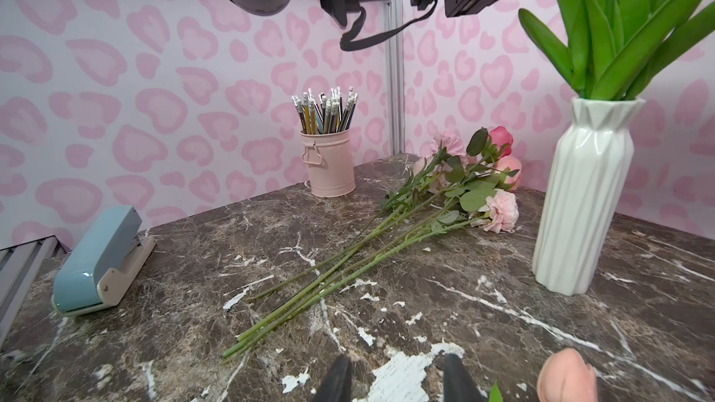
How far is it, along the gripper's heading, from the fingertips to the blue stapler at x=95, y=277 in mm?
Answer: 169
which direction should the robot hand go, and how much, to face the white vase at x=594, y=149 straight on
Give it in mm.
Answer: right: 167, up: 27
Where does the blue stapler at x=95, y=277 sit, left or right, with respect to the gripper?
Answer: left
After a 100 mm push forward along its pointing axis, is the end effector still shy of the white vase at x=594, y=149? Reply YES or NO.
Answer: YES
